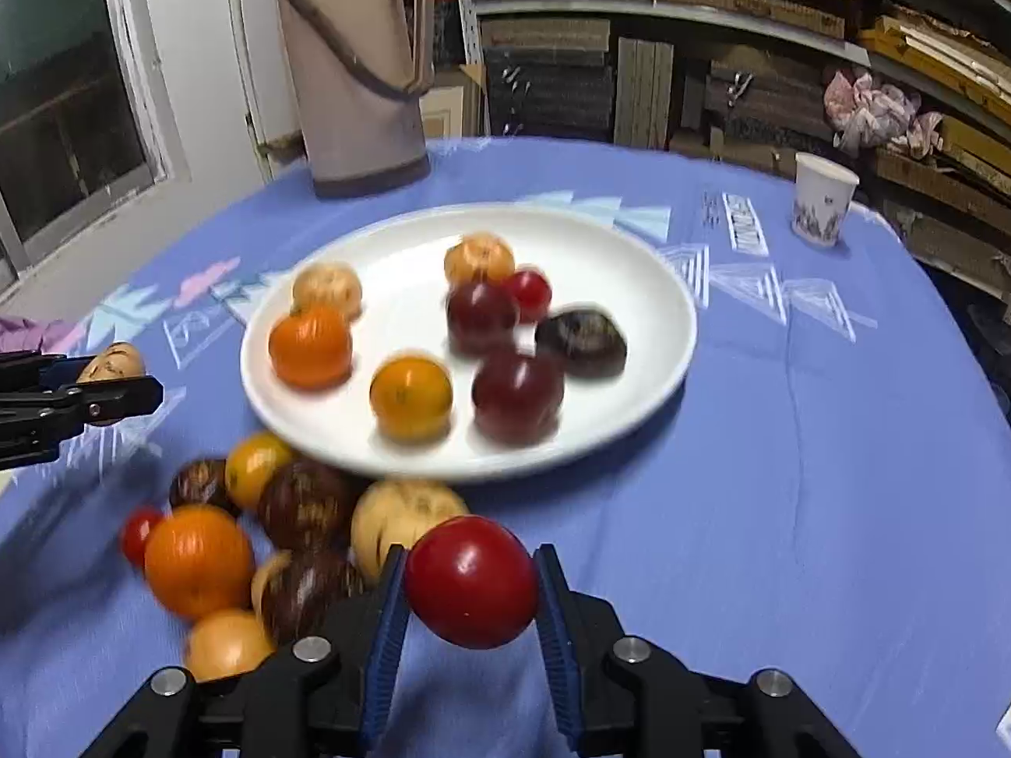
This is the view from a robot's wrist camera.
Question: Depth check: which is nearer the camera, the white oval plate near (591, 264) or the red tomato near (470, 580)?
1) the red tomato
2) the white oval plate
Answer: 1)

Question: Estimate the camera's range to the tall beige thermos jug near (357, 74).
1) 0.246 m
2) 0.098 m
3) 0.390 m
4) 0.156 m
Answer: 3)

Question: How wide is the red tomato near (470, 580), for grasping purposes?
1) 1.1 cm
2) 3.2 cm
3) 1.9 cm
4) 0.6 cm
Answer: 2)

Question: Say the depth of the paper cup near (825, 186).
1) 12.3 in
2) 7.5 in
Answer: 1)

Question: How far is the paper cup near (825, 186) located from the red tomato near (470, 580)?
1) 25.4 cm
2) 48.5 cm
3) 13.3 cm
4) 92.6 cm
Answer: 2)

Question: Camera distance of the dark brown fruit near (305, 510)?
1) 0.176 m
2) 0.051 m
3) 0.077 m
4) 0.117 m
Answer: 1)

